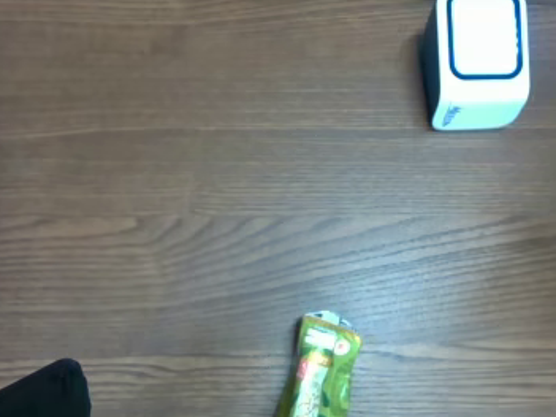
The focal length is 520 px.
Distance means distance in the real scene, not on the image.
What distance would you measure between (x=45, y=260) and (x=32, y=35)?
23.4 centimetres

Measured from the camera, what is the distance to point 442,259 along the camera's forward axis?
47.4 centimetres

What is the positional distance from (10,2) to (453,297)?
0.53m

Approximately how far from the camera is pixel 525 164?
0.50 m

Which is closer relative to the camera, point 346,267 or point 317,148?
point 346,267

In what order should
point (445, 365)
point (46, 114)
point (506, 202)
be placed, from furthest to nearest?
point (46, 114), point (506, 202), point (445, 365)

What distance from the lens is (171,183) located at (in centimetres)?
50.2

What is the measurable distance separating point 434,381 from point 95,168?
1.204ft

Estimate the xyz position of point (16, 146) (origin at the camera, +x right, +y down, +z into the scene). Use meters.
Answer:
(-0.241, -0.058, 0.516)

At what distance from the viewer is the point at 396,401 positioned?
43.8cm

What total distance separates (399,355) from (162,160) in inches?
11.26

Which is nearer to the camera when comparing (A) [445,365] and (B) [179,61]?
(A) [445,365]

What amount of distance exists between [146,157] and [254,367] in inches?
8.66

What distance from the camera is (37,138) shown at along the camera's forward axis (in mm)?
518

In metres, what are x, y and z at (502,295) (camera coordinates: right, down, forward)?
(0.213, 0.083, 0.463)

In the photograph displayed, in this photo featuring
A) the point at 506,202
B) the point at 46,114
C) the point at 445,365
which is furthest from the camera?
the point at 46,114

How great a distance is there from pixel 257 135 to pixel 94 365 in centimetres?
25.0

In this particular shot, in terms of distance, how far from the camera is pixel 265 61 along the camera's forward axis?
540 mm

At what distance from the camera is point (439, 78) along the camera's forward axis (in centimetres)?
46.5

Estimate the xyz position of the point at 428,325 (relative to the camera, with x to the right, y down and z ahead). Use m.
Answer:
(0.138, 0.107, 0.456)

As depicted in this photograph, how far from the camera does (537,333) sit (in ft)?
1.48

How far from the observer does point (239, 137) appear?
0.52 metres

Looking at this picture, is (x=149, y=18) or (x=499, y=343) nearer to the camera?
(x=499, y=343)
